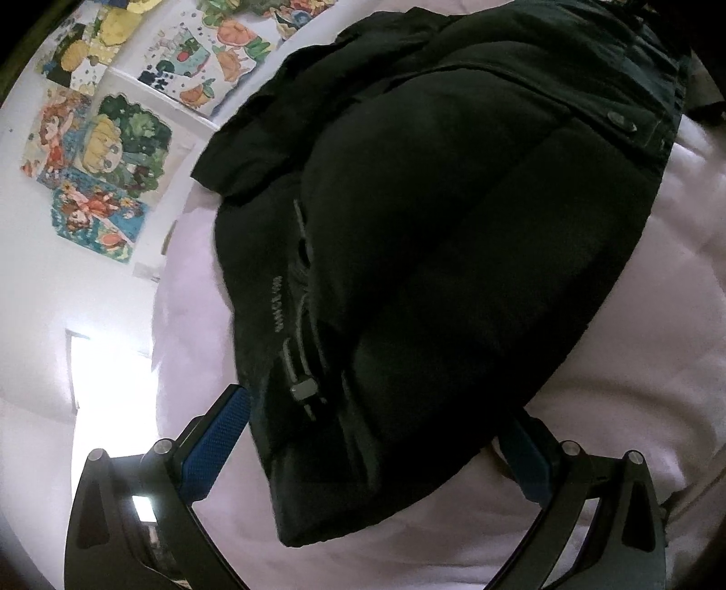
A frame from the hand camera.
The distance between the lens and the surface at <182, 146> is fifty-four centimetres.
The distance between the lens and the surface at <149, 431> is one hundred centimetres.
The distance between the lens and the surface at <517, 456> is seven centimetres.
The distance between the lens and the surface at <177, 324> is twenty-seven centimetres.
